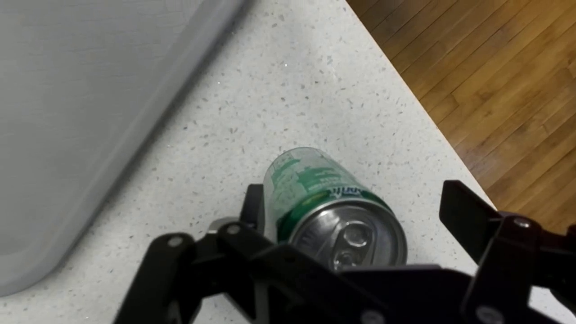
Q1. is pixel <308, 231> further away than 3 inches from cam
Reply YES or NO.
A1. YES.

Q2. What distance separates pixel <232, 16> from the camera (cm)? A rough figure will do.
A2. 20 centimeters.

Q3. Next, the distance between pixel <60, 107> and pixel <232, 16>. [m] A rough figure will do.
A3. 0.12 meters.

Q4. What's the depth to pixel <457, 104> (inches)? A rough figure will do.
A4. 42 inches.

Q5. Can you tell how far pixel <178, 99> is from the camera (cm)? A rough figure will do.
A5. 21 centimeters.

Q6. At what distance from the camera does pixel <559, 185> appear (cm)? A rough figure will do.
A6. 120 centimeters.

